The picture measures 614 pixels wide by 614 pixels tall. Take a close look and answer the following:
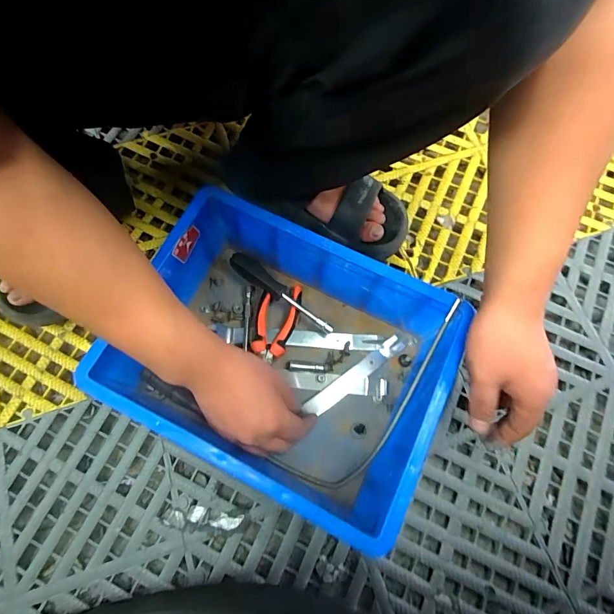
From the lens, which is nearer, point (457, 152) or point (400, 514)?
point (400, 514)

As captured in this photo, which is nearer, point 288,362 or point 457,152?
point 288,362

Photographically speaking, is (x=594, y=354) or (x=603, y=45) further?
(x=594, y=354)

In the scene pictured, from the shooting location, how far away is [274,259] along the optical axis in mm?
504

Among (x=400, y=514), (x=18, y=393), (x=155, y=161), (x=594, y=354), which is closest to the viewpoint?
(x=400, y=514)

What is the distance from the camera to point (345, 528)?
335 millimetres

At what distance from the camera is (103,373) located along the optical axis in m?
0.39

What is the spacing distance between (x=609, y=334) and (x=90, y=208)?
2.177ft

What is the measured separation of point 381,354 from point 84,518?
420mm

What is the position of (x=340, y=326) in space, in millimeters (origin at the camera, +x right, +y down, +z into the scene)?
(45, 28, 524)

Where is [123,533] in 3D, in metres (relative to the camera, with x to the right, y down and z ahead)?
(-0.219, 0.271, 0.437)

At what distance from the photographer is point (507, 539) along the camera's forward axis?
460 millimetres

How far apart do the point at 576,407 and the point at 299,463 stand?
1.230ft

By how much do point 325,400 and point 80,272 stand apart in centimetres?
32.2

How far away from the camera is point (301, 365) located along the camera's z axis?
48.6cm

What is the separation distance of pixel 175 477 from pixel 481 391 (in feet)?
1.19

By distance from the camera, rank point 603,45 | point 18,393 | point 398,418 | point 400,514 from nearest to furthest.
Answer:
1. point 603,45
2. point 400,514
3. point 398,418
4. point 18,393

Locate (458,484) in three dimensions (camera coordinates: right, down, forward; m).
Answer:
(0.187, 0.222, 0.474)

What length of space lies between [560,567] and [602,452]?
15.3 centimetres

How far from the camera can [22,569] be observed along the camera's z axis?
0.42 m

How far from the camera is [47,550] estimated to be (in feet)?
1.40

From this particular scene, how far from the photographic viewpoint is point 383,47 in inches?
7.19

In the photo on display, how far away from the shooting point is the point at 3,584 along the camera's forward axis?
0.41m
